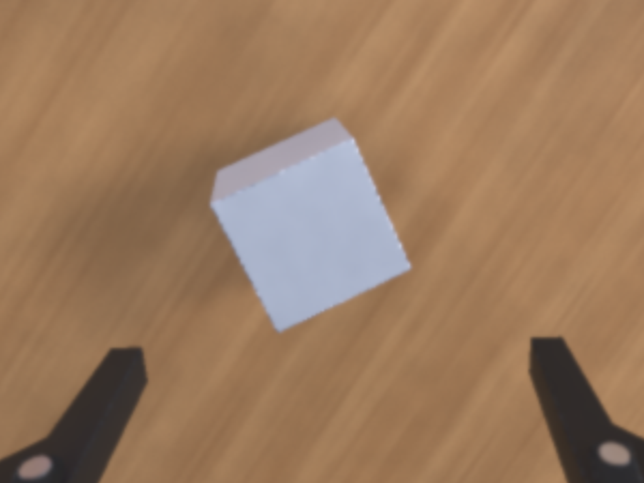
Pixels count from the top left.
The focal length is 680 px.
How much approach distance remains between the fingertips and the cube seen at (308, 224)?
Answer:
Approximately 2.0 cm.
